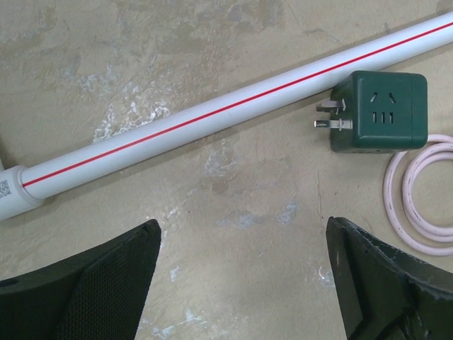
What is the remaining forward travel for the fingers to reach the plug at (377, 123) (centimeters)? Something like 8.8cm.
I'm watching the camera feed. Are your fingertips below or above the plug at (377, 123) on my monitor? In the photo, the fingertips are below the plug at (377, 123).
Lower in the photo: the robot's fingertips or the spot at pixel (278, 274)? The spot at pixel (278, 274) is lower in the photo.
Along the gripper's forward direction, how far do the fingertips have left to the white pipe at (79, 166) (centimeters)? The white pipe at (79, 166) is 7.0cm ahead.
